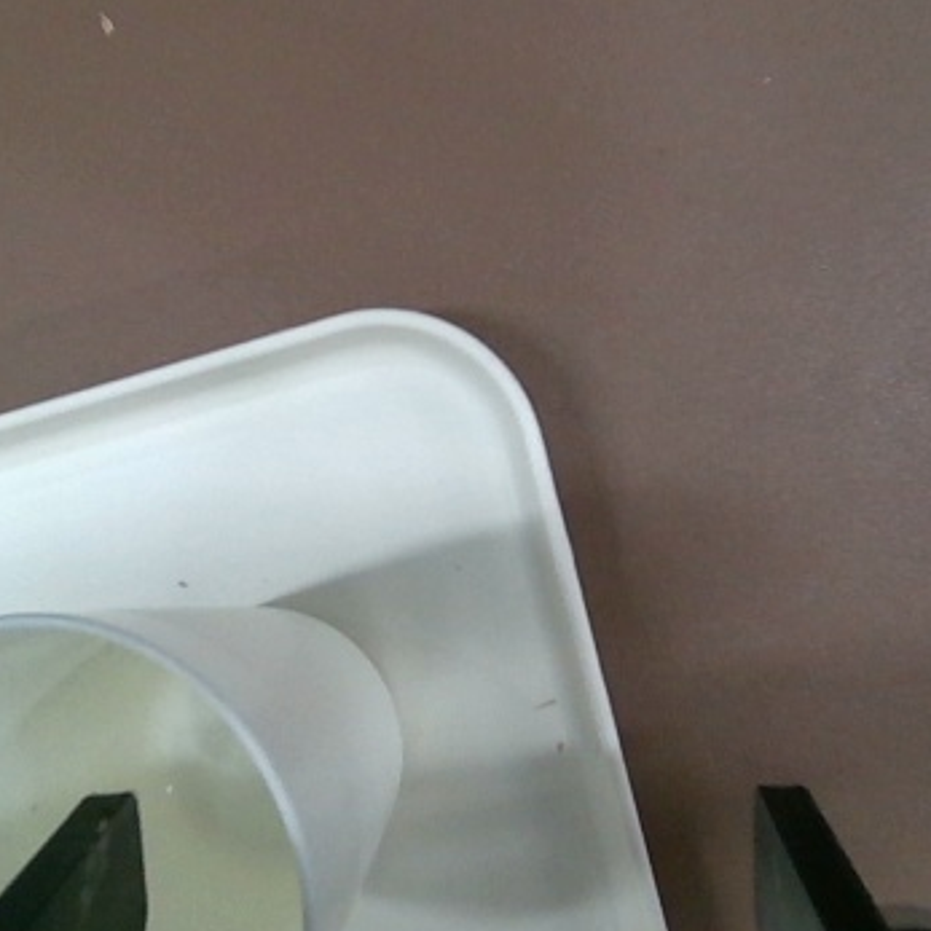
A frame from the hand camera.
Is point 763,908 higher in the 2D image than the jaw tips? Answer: No.
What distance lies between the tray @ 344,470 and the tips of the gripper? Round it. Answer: 8 cm, roughly.
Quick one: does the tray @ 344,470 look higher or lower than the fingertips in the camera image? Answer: In the camera image, the tray @ 344,470 appears higher than the fingertips.
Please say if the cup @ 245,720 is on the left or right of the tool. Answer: Left, as far as I can tell.
